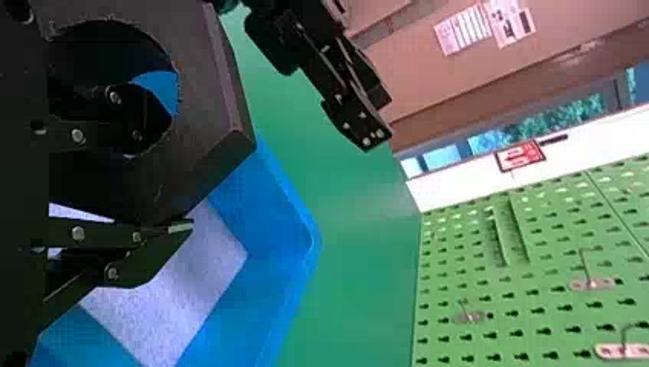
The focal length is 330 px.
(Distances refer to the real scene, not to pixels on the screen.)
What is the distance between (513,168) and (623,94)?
4.089 feet

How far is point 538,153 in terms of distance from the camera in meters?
1.272

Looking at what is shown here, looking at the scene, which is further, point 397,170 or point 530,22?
point 530,22

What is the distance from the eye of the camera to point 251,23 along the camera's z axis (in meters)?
0.206

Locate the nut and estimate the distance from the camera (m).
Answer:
(218, 130), 0.124 m

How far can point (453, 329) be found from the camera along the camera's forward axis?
75.4cm

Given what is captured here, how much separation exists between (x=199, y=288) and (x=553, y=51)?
2258mm

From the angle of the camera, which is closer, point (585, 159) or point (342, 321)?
point (342, 321)

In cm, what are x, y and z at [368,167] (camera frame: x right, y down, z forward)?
(11.2, -5.1, 88.0)

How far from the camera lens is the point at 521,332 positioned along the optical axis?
0.681 m

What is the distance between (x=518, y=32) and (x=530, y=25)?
0.066 meters

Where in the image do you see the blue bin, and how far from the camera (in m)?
(296, 230), 0.371 m

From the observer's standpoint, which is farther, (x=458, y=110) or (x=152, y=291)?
(x=458, y=110)

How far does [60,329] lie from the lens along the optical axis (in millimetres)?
169

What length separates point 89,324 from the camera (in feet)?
0.600

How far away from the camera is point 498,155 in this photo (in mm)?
1388

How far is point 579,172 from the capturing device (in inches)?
38.01

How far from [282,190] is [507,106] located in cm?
208.4

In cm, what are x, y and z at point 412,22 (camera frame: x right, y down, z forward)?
(52.4, -100.0, 199.4)
